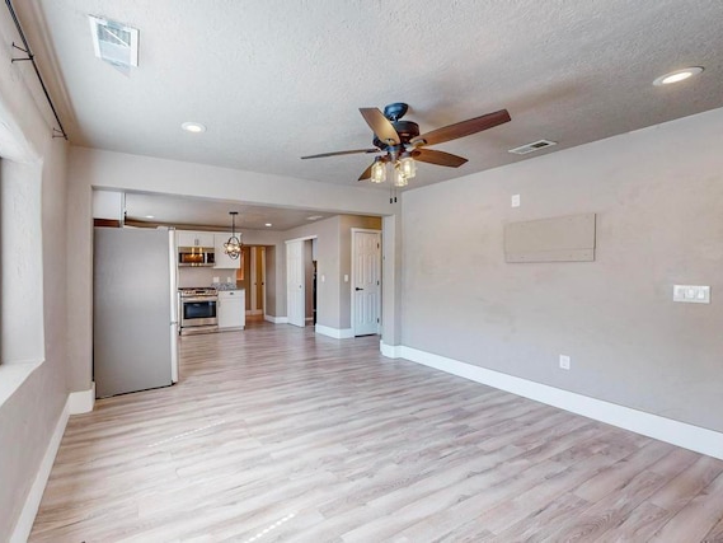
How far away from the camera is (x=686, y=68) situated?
2240 millimetres

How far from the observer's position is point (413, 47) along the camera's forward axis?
1977 mm

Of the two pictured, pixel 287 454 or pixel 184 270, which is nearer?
pixel 287 454

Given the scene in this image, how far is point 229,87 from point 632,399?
3949 mm

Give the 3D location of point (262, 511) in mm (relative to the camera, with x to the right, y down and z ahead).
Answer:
(-550, 1325, 2047)

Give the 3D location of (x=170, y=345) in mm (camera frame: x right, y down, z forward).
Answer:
(-2174, 839, 4183)

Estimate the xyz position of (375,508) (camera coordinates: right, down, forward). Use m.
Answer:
(0.07, 1.33, 2.11)

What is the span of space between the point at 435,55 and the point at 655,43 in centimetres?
112

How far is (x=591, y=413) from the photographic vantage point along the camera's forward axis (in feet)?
11.4

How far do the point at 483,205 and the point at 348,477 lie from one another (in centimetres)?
333

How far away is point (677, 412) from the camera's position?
9.83 feet

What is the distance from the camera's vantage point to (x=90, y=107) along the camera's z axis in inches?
101

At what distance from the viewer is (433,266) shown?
5.15 metres

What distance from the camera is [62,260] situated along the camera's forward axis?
10.2ft

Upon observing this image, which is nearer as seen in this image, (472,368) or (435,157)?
(435,157)

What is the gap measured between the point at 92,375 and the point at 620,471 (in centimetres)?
454

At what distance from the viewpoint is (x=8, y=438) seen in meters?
1.61

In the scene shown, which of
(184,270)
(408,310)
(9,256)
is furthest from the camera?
(184,270)

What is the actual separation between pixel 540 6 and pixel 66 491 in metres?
3.61

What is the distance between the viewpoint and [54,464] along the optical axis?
2.45 metres

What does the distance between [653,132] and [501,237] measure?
1.60 metres

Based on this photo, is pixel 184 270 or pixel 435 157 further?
pixel 184 270

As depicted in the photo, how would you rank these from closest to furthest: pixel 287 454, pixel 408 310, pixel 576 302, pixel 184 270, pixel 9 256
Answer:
1. pixel 9 256
2. pixel 287 454
3. pixel 576 302
4. pixel 408 310
5. pixel 184 270
